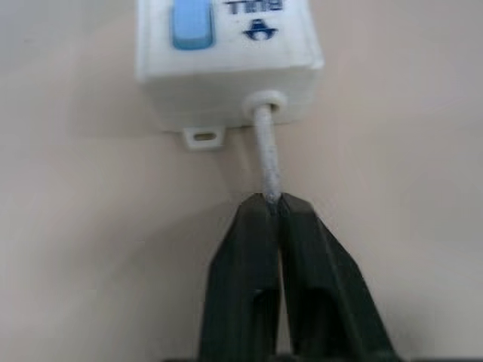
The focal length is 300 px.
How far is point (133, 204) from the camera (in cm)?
10.7
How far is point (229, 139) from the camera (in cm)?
11.7
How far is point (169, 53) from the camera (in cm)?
9.2
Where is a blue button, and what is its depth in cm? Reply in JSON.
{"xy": [189, 23], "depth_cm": 9.3}
